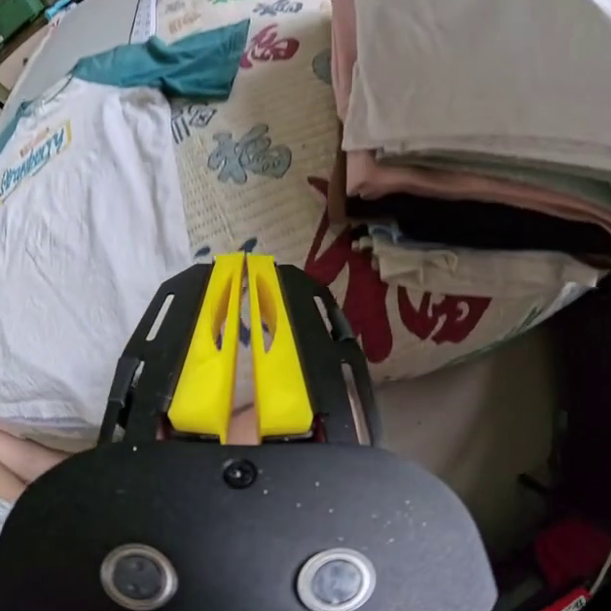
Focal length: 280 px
further back: pixel 22,285 or pixel 189,36 = pixel 189,36
pixel 410,429-pixel 20,200 closer to camera = pixel 20,200
dist pixel 22,285 to pixel 189,36 = 57 centimeters
far object pixel 292,396 vs pixel 282,48 = pixel 282,48
